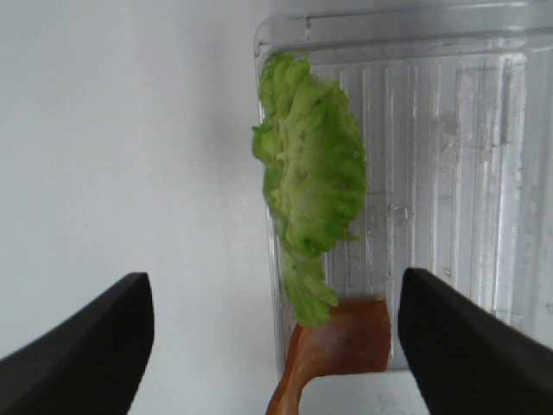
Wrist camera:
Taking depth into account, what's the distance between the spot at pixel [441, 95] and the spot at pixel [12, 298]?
25.2 cm

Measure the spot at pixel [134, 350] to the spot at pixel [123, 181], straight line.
13.2 cm

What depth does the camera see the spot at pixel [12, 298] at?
23.7 cm

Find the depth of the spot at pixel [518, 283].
23.0 cm

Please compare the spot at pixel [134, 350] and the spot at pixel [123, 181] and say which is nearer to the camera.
The spot at pixel [134, 350]

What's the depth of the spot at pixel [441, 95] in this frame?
21.0 cm

